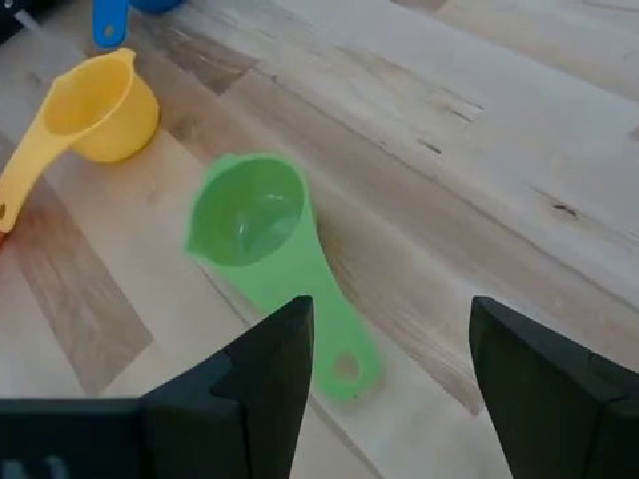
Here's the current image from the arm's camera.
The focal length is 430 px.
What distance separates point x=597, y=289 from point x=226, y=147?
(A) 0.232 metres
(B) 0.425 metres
A

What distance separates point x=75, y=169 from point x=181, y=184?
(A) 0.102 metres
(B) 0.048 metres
A

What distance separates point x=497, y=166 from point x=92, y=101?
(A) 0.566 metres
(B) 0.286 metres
B

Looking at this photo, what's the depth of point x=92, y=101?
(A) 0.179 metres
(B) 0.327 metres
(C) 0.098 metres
B

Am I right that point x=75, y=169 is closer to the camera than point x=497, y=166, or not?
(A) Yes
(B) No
B

